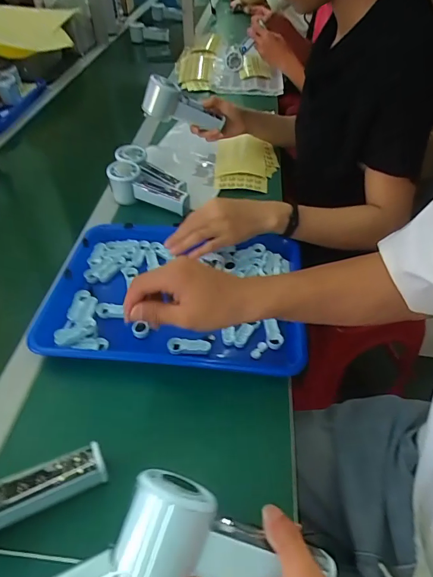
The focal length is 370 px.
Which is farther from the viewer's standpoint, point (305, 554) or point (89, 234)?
point (89, 234)

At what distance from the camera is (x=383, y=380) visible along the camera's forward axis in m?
1.236

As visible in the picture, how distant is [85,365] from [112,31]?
127.0 centimetres

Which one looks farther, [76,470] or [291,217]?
[291,217]

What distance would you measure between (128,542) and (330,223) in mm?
448

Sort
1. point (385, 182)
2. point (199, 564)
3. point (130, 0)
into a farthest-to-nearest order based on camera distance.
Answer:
point (130, 0) > point (385, 182) > point (199, 564)

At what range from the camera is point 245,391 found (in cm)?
46.4

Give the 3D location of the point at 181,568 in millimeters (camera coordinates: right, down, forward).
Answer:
(-23, 180, 240)

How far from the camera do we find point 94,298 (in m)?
0.503

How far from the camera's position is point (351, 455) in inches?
17.80

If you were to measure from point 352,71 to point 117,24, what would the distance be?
101.2 cm

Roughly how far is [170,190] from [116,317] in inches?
10.29

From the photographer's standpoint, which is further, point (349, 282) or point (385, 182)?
point (385, 182)

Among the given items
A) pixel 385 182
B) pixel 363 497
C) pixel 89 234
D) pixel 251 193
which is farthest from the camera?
pixel 251 193

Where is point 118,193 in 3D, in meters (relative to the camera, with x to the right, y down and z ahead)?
(-0.173, -0.168, 0.662)

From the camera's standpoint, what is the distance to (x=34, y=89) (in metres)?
0.980

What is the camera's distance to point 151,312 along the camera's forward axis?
0.332 meters

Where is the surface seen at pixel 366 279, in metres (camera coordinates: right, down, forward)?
(0.148, -0.009, 0.369)

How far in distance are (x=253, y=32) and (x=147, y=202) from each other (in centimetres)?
76.9

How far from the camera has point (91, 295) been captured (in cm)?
51.7

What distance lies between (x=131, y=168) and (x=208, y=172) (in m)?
0.169

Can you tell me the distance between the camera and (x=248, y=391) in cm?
46.3

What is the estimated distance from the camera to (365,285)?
36.5 centimetres
